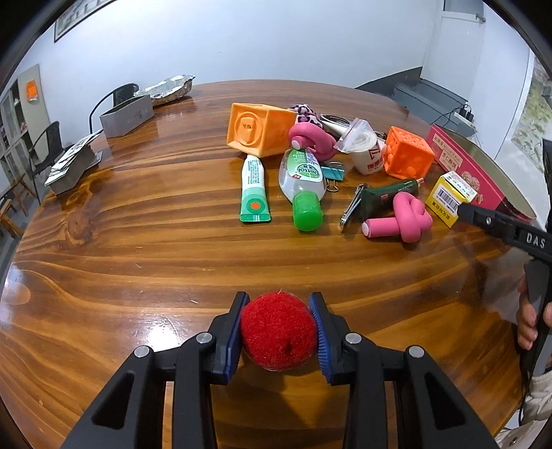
How far from pixel (159,318) is pixel (342,403), in mm?
123
Estimate how far pixel (363,226) lies from pixel (382,88) in the physical scene. Report lengths in mm.
2132
Relative to the camera, is pixel (424,168) nearer than pixel (363,226)? Write 1 for yes and 0 for no.
0
Report the depth value at pixel (246,258). Report lengths in mm.
149
How far back from the lens is pixel (382,88), in mm?
1438
So how far away from us is pixel (159,318) in this picture, in mm?
116
From where this photo was taken, how far away is pixel (342,403), in mm?
92
How far is pixel (250,279) from where the picture was taken, in mm?
139
